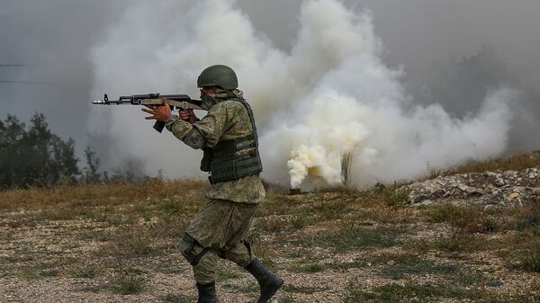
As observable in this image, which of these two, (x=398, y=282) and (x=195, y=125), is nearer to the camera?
(x=195, y=125)

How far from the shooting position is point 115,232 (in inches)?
431

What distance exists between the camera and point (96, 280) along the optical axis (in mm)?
7586

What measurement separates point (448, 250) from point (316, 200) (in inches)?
221

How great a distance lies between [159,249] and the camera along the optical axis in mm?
9172

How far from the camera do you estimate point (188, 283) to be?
24.2 ft

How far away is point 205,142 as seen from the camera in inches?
221

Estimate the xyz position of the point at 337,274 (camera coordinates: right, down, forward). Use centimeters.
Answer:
(70, 127, 767)

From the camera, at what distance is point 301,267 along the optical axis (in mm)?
8016

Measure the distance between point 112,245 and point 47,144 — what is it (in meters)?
17.6

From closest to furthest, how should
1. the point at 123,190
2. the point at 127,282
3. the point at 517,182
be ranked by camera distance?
the point at 127,282
the point at 517,182
the point at 123,190

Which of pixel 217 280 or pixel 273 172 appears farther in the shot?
pixel 273 172

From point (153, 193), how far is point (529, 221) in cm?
863

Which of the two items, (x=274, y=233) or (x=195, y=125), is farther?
(x=274, y=233)

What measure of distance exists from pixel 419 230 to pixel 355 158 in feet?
27.8

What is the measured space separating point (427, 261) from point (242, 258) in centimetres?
289

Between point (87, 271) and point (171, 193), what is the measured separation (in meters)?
8.06

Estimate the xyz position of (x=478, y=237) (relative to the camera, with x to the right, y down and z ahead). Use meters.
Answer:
(2.57, 1.06, 9.17)

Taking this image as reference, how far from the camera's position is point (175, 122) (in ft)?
18.5

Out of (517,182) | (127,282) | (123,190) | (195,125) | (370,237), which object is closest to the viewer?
(195,125)

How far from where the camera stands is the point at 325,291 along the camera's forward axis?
6.94 metres

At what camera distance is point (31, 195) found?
53.3 ft

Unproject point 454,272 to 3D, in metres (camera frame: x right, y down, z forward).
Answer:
(1.87, 1.23, 7.57)
